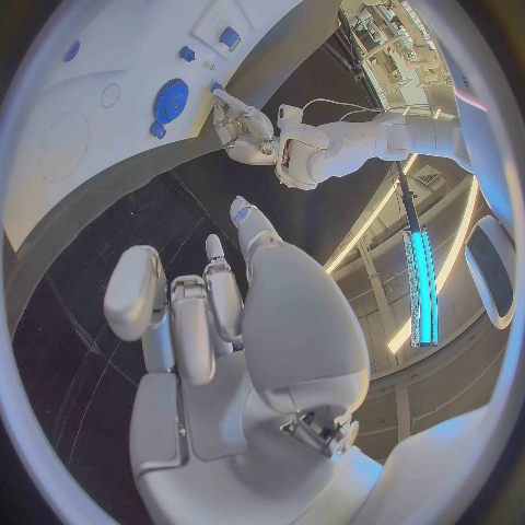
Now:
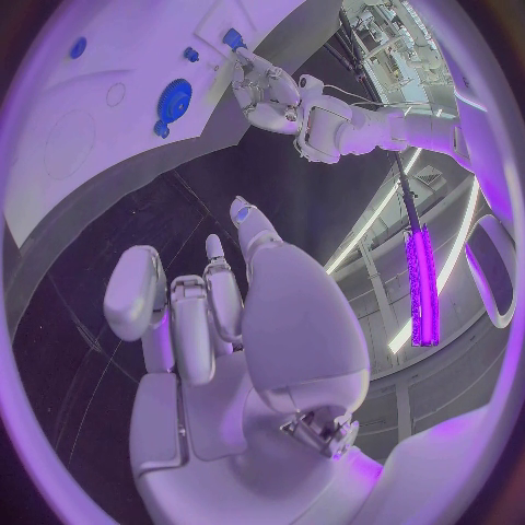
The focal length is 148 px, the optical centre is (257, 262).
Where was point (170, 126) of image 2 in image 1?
[166, 127]
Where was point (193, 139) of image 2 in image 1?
[190, 139]
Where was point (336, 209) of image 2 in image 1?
[335, 209]
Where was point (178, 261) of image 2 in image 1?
[178, 262]
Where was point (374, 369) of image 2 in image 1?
[373, 369]
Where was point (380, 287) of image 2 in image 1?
[378, 287]
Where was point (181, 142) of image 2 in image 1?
[178, 143]
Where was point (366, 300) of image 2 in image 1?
[366, 300]
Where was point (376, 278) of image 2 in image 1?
[375, 278]
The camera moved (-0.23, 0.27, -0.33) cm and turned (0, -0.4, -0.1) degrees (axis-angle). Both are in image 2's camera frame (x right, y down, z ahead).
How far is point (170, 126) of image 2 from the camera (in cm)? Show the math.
In image 1: (166, 127)
Lens distortion: too large to triangulate
Estimated depth ≈ 19.6 cm
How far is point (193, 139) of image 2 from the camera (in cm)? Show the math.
In image 1: (190, 139)
Lens distortion: too large to triangulate
Estimated depth ≈ 30.4 cm
